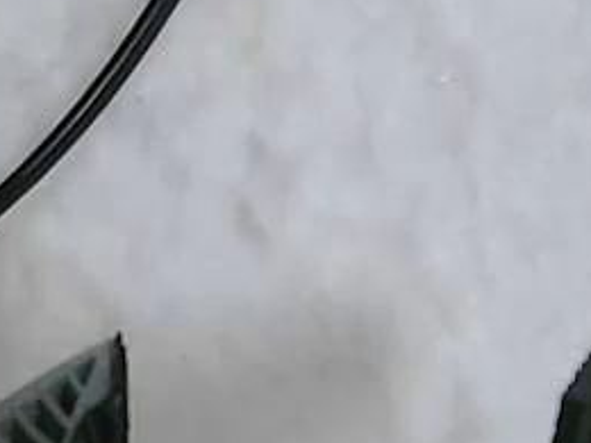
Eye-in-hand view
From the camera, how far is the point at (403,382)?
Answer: 15.4 centimeters
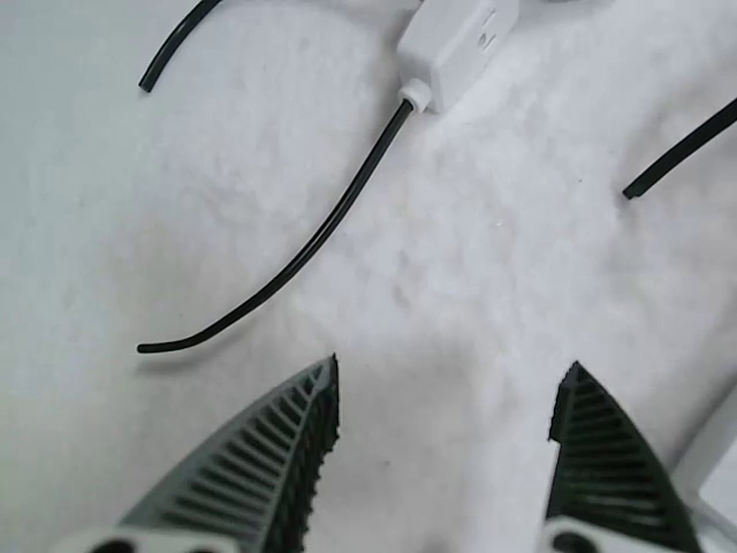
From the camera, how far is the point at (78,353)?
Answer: 17.8 centimeters
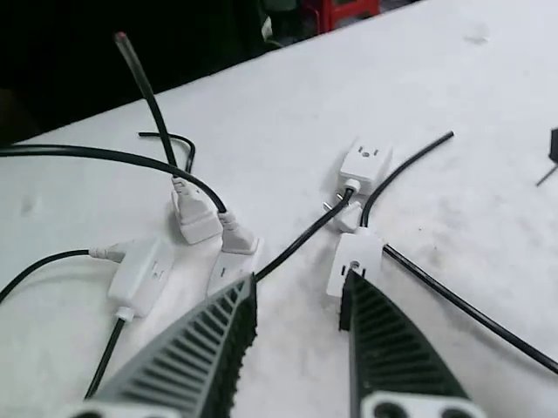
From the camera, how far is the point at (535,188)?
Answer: 25.2 centimeters
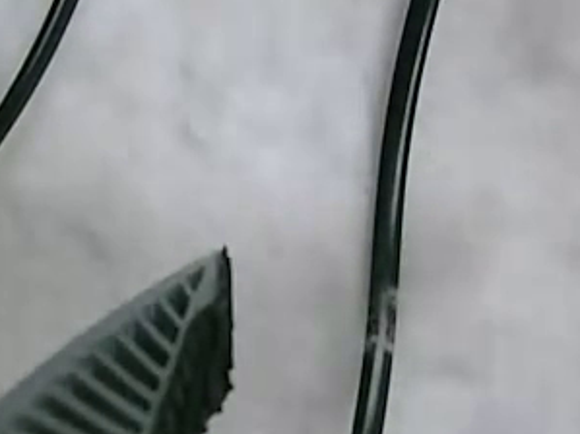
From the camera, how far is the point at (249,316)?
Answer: 15.9 centimeters
